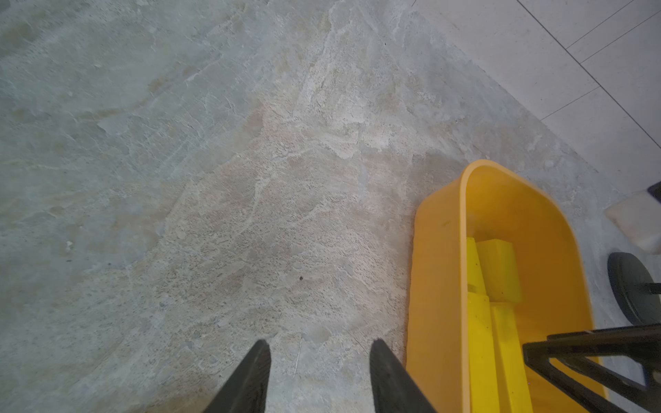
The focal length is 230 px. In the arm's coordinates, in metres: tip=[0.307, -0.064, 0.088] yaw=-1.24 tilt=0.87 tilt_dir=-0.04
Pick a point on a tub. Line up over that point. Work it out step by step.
Tub: at (437, 267)
Where the gripper would land: (278, 327)
Error right in the image ≈ 0.117 m
Error up in the image ≈ 0.039 m
Image right, in the arm's axes = (cos(yaw), sin(yaw)) = (cos(-1.24), sin(-1.24)) = (0.325, -0.946)
Image up, in the arm's axes = (-sin(yaw), cos(yaw)) = (0.946, 0.325)
Move = error right × image right + error up × image up = 0.117 × (0.325, -0.946) + 0.039 × (0.946, 0.325) = (0.075, -0.098) m
New position = tip + move = (0.307, -0.064) + (0.075, -0.098) = (0.382, -0.162) m
Distance to move = √(0.075² + (-0.098)²) = 0.123 m
Lined up to begin with (within 0.02 m)? 0.123 ≥ 0.02, so no
